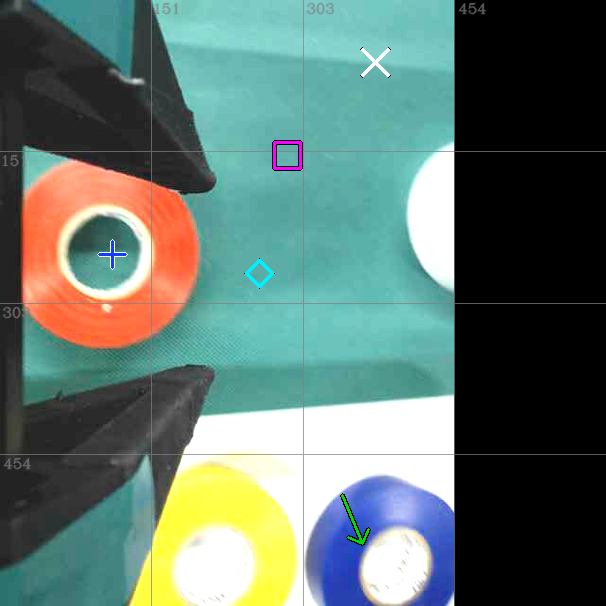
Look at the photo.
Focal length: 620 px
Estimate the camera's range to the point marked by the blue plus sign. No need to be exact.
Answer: approx. 258 mm
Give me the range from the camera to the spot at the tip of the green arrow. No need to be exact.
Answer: approx. 272 mm
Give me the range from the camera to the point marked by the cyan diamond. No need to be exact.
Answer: approx. 276 mm
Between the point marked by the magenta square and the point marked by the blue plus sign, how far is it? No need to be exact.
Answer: approx. 90 mm
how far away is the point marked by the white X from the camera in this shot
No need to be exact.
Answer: approx. 286 mm
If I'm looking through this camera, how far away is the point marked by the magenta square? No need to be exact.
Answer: approx. 277 mm
